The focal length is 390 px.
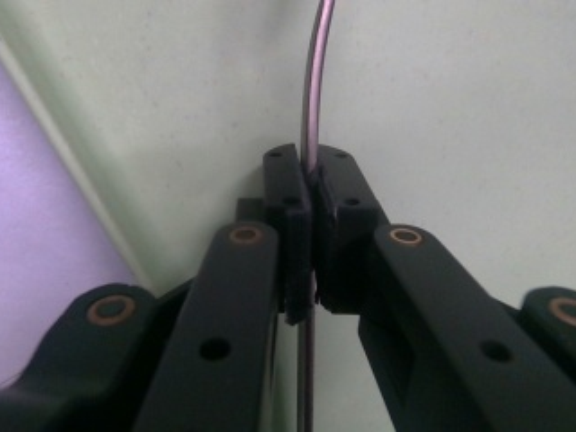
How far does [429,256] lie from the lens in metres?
0.071

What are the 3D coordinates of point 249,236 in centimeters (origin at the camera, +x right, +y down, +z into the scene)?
(-0.8, 0.4, 7.7)

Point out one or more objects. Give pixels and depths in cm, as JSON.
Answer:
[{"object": "fork", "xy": [314, 89], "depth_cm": 8.9}]

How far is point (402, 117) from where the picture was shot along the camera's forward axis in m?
0.115

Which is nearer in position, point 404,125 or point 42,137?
point 42,137

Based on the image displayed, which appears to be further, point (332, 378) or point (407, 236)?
point (332, 378)

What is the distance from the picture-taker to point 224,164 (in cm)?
10.2

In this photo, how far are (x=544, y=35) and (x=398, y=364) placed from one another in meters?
0.119

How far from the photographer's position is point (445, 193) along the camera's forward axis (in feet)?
0.398

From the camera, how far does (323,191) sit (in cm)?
8.5

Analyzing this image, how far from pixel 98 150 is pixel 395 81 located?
0.270 ft

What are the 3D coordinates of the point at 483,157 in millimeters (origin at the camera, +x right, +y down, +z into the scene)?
(61, -18, 124)

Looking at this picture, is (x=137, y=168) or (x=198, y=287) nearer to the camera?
(x=198, y=287)

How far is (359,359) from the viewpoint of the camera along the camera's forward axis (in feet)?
0.390

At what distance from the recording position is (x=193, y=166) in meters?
0.100

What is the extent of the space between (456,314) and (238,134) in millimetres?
68

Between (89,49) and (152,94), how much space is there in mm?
17

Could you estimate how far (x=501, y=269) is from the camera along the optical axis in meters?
0.130
